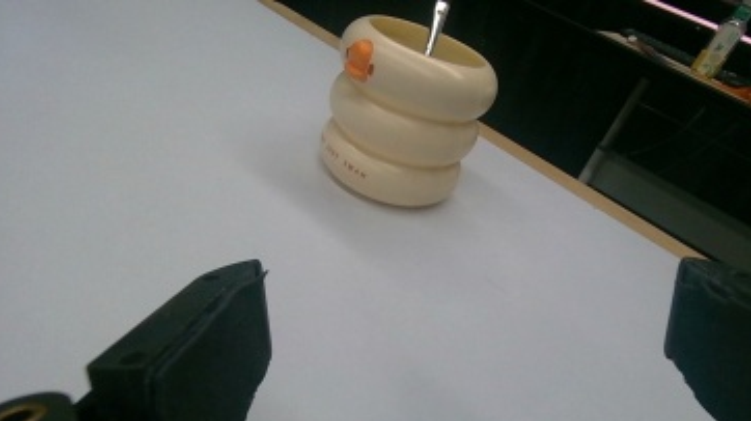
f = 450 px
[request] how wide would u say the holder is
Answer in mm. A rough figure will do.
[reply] around 94 millimeters
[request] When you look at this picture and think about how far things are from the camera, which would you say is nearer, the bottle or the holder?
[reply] the holder
